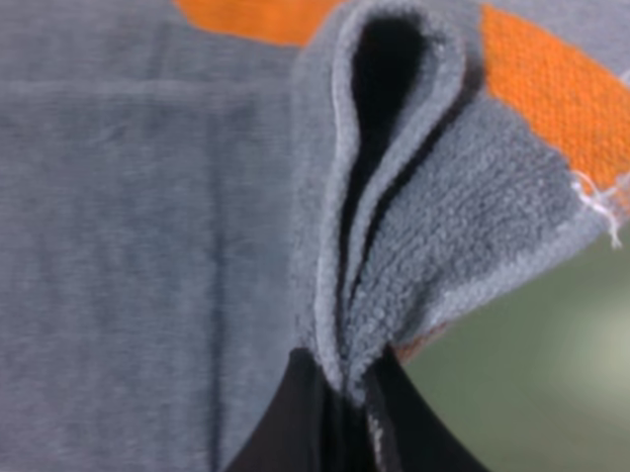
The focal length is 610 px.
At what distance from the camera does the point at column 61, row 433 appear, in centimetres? 23.2 centimetres.
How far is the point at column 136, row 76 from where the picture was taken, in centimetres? 23.1 centimetres.
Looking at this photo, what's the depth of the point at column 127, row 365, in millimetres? 232 millimetres.
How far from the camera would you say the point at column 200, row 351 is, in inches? 9.1 inches.
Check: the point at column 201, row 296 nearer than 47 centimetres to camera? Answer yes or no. Yes.
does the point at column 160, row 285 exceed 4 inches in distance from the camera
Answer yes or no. Yes.
